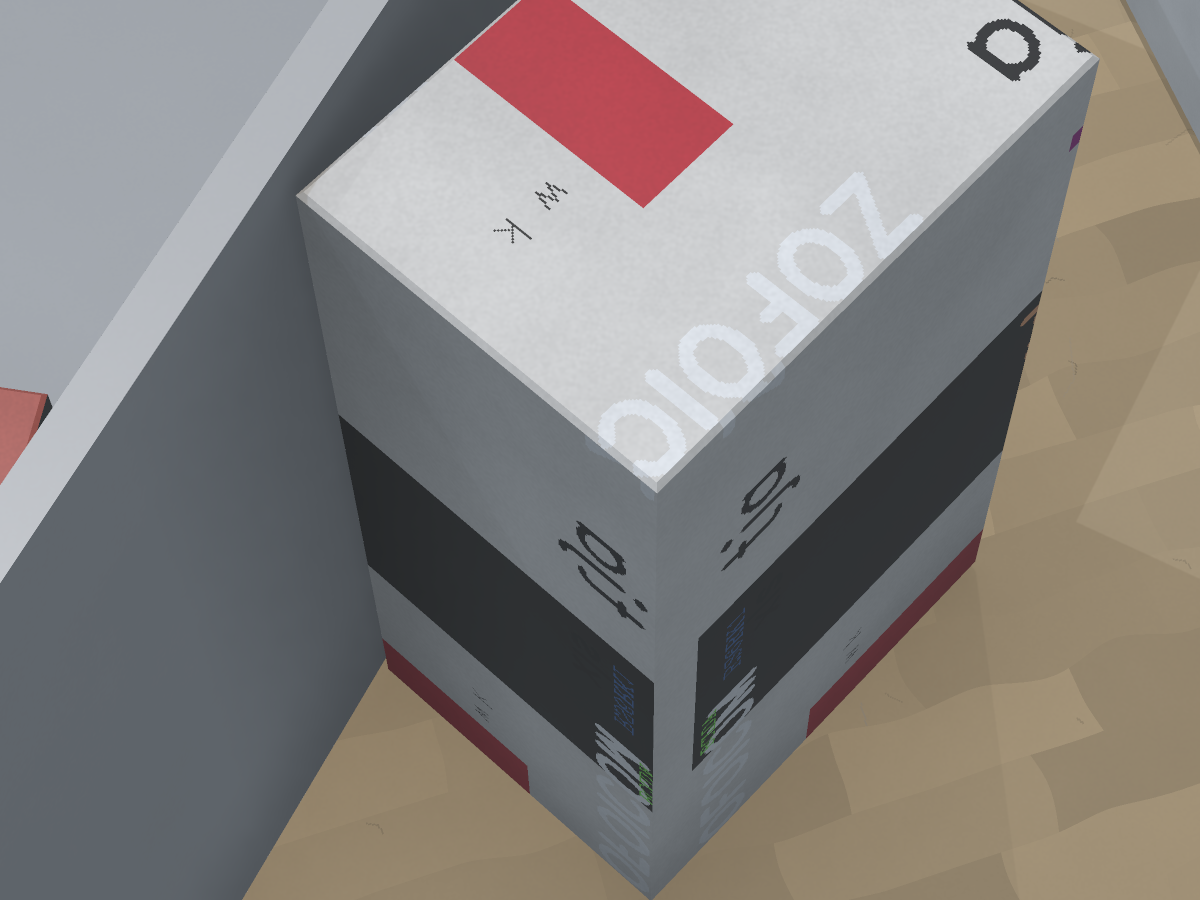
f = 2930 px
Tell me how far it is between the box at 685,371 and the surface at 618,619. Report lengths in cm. They're about 5.3 cm apart.
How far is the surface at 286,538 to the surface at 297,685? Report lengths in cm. Roughly 4.7 cm in a straight line.
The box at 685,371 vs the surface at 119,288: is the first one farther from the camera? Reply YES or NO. NO.
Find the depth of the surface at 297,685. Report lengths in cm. Roughly 49.0 cm from the viewpoint.
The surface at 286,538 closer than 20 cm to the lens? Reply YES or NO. NO.
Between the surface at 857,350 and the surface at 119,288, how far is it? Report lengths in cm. Somewhere around 21.4 cm.
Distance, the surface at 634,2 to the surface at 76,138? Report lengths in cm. approx 21.2 cm
